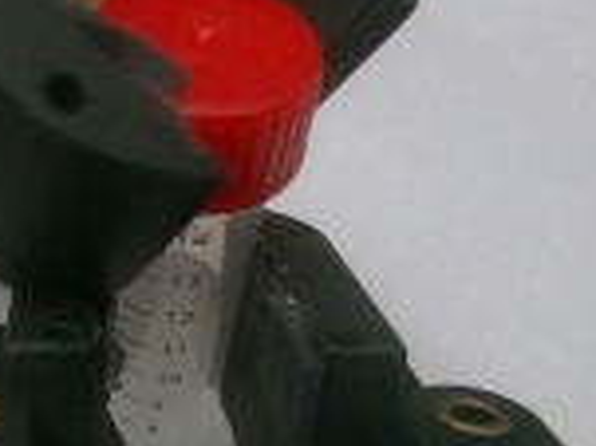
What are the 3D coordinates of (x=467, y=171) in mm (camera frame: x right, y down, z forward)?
(52, -17, 301)

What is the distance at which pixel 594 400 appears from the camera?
0.825ft

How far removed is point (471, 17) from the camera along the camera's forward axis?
0.36m

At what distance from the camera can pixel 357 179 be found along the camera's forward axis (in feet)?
0.95

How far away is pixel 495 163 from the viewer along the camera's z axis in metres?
0.31

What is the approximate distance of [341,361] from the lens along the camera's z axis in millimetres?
78

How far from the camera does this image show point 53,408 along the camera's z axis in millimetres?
73

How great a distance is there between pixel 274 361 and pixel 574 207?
22.9 cm

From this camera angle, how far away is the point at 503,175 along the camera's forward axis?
11.94 inches

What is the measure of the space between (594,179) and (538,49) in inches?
2.65

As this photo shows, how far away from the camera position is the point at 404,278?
10.48 inches

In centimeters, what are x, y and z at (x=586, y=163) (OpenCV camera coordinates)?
(9.1, -1.9, 31.4)

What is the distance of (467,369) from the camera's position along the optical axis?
0.819 feet

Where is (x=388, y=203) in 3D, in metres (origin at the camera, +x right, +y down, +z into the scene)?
(0.027, -0.006, 0.285)
